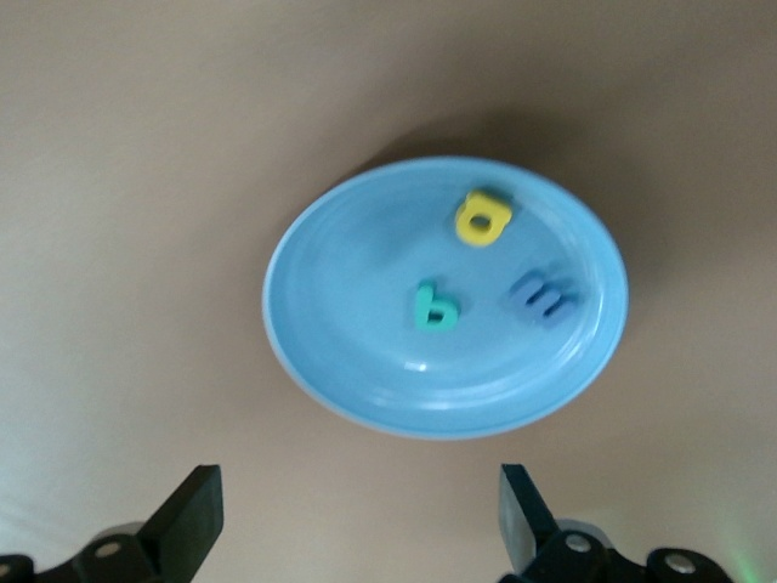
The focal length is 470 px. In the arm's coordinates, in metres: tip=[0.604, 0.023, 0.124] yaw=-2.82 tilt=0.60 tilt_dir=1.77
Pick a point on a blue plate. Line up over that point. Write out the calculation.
Blue plate: at (328, 352)
Spot straight below the gripper: (389, 267)
Gap right in the picture ~ -0.039 m
Gap up in the picture ~ -0.060 m
Picture right, in the arm's axes = (cos(yaw), sin(yaw)) = (cos(-2.82), sin(-2.82)) = (-0.949, -0.316)
Picture up, in the arm's axes = (-sin(yaw), cos(yaw)) = (0.316, -0.949)
Move = gap right * picture right + gap up * picture up = -0.039 * (-0.949, -0.316) + (-0.060) * (0.316, -0.949) = (0.018, 0.069) m
Target = tip + move = (0.604, 0.023) + (0.018, 0.069) = (0.622, 0.092) m
Distance to move = sqrt(0.018**2 + 0.069**2) = 0.071 m
Lined up before the move (within 0.02 m)? 0.071 >= 0.02, so no
